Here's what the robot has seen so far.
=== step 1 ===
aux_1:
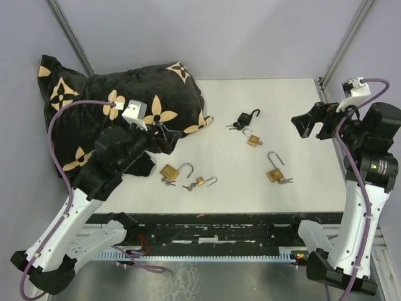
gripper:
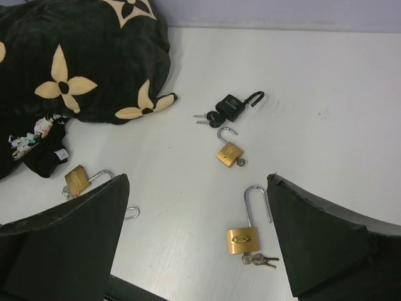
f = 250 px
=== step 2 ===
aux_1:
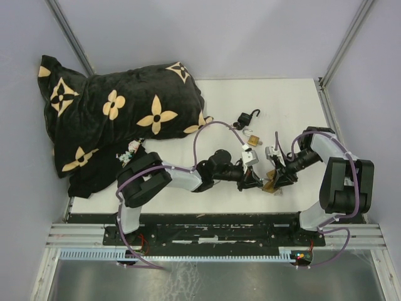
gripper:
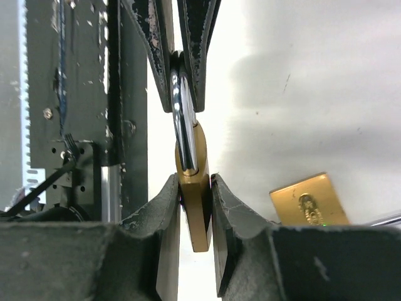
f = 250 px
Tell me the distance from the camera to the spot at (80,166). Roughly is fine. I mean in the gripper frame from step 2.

approximately 26 cm

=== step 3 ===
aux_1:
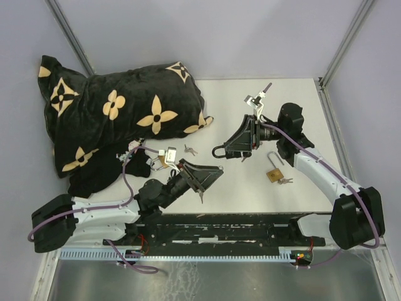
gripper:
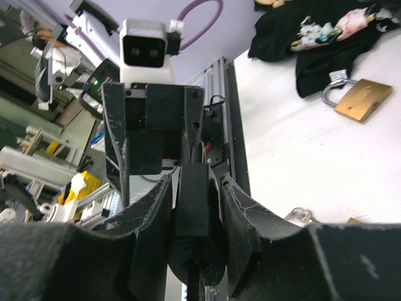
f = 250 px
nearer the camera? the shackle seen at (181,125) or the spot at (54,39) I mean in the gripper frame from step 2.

the shackle seen at (181,125)

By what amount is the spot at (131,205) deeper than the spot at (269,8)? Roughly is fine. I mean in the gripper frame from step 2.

approximately 7 cm

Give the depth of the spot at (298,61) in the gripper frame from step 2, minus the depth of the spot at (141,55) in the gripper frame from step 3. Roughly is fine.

-5 cm

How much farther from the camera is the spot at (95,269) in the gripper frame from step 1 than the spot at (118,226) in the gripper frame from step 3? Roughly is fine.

3 cm

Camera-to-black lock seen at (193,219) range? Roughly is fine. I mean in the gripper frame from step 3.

approximately 11 cm

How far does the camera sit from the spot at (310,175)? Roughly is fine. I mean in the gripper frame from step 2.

approximately 20 cm

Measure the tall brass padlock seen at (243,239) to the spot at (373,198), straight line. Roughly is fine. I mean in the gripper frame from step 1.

approximately 25 cm

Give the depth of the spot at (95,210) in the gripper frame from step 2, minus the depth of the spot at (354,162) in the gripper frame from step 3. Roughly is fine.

-10 cm

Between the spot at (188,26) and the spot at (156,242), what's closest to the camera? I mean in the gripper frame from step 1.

the spot at (156,242)

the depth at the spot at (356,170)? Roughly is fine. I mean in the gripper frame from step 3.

approximately 35 cm

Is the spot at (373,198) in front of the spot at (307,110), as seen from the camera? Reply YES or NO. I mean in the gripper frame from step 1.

YES

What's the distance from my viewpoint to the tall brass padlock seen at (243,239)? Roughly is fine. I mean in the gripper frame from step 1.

approximately 47 cm

